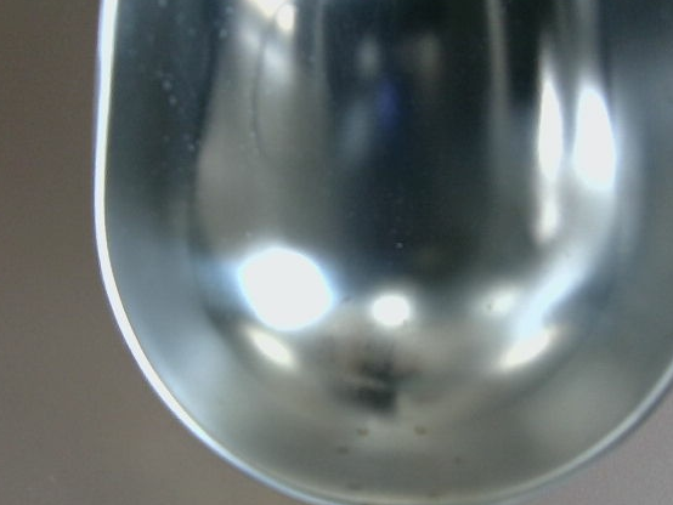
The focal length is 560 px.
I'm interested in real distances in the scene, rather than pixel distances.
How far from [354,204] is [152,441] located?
184mm

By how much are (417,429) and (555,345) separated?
36 millimetres

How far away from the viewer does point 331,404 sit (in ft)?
0.39

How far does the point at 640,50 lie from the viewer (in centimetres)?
12.6

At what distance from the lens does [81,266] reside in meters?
0.22

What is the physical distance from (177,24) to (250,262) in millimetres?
55

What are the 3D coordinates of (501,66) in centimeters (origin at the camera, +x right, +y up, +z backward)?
(3.8, 4.3, -12.9)

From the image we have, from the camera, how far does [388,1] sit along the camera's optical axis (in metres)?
0.13

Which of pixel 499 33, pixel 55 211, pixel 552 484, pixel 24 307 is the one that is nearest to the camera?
pixel 552 484

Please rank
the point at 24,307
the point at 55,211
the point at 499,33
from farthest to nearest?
1. the point at 24,307
2. the point at 55,211
3. the point at 499,33

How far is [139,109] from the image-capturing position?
12.4cm

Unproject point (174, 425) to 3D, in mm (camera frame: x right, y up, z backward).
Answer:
(-72, -77, -251)

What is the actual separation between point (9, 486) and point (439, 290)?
26.7cm

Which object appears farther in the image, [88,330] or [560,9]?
[88,330]

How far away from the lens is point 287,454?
110 millimetres

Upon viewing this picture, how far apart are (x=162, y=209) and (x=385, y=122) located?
0.05 metres

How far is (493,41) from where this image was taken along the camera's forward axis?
12.9 cm

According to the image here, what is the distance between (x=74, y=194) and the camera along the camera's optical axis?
211mm

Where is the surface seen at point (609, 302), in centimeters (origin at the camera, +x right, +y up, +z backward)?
(6.1, -1.1, -12.5)

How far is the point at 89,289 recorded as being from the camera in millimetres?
227

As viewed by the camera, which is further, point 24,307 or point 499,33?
point 24,307

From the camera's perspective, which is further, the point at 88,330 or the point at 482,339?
the point at 88,330
